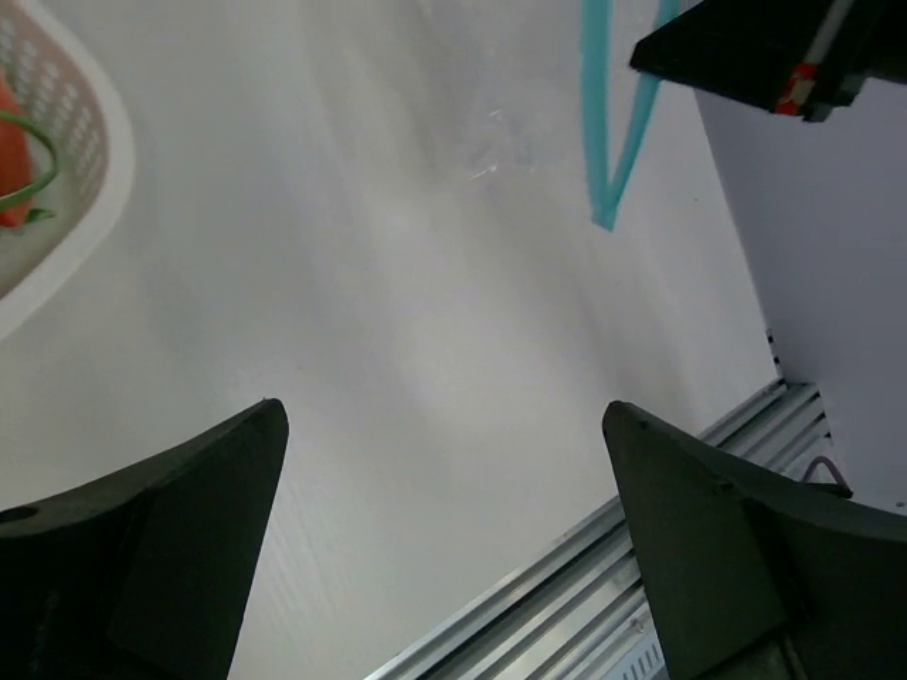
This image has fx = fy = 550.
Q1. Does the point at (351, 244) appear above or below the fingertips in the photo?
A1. The point at (351, 244) appears above the fingertips in the photo.

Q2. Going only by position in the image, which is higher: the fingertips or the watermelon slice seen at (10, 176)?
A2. The watermelon slice seen at (10, 176) is higher in the image.

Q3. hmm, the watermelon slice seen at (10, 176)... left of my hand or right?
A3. Left, as far as I can tell.

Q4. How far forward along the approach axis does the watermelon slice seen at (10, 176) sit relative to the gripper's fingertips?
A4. About 15.2 cm.

